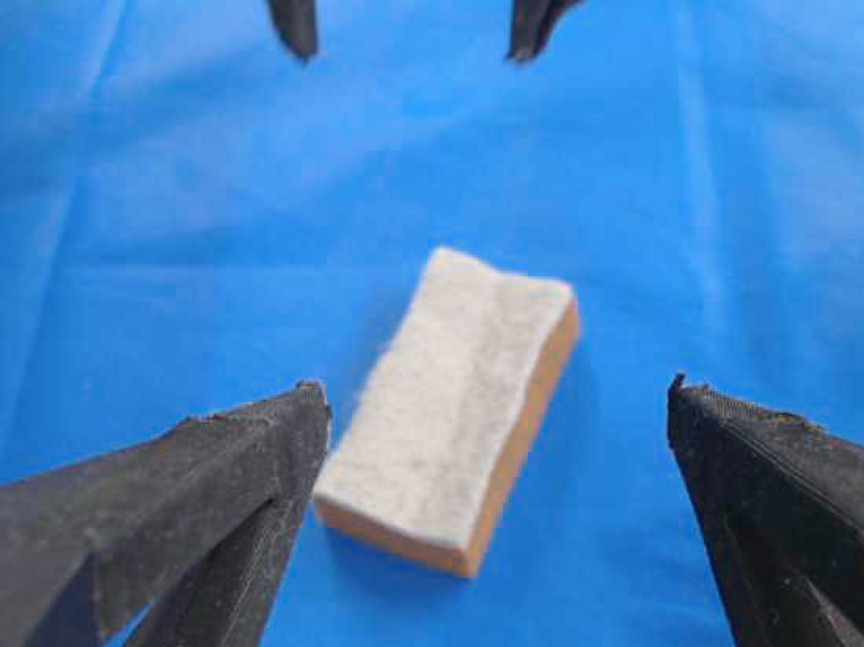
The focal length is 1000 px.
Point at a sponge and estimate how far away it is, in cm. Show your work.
Pixel: (450, 407)
Endpoints: (386, 552), (507, 272)
Apparent size = √((507 - 386)² + (552 - 272)²) = 305 px
Real size ≈ 10.8 cm
Distance = focal length · real size / apparent size = 1000 · 10.8 / 305 = 35.4 cm
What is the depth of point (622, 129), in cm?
43.3
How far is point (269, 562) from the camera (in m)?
0.141
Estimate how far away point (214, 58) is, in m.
0.469
